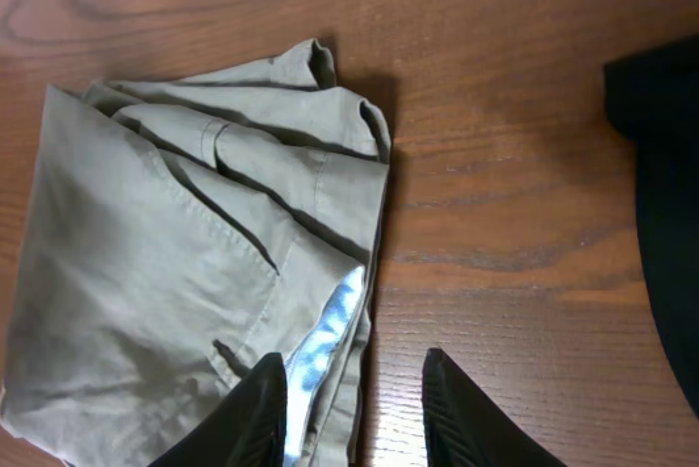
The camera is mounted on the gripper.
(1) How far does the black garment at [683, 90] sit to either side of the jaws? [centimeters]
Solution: 13.6 to the right
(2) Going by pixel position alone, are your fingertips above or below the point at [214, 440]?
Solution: above
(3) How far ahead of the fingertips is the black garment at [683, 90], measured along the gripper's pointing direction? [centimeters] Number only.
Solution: 11.0
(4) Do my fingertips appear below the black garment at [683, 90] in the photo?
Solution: yes
